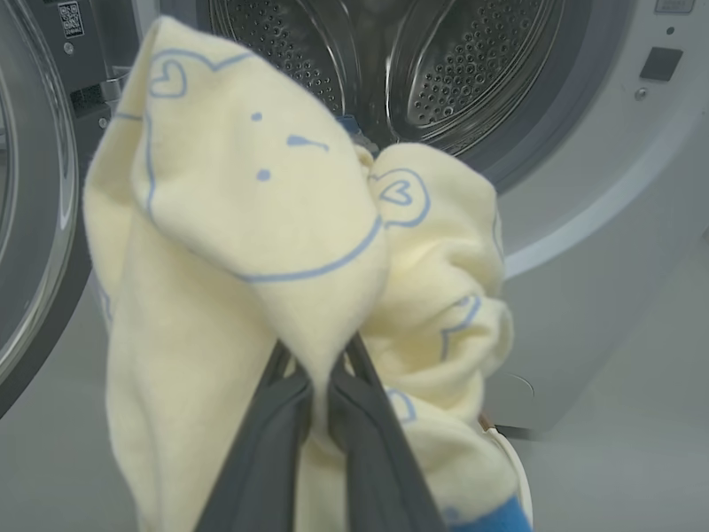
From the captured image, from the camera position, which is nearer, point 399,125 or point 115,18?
point 115,18

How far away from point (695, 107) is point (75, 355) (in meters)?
0.75

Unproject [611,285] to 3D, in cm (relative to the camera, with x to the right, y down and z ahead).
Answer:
(24.4, 1.9, 43.4)

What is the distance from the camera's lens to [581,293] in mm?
441

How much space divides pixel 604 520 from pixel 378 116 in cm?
53.8

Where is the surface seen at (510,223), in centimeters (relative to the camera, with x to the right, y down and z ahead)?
(14.2, -3.9, 41.2)

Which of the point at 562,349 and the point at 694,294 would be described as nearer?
the point at 562,349

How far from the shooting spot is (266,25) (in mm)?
404

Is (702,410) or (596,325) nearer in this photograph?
(596,325)

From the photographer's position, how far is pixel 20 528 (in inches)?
17.72

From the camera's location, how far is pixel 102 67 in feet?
0.97

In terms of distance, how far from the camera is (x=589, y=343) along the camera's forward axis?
0.49m

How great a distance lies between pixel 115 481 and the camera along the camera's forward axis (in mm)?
501

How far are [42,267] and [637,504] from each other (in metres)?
0.68

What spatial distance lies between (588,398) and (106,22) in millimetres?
730

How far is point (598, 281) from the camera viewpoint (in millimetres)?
430

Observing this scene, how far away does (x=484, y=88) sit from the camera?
39.9 centimetres
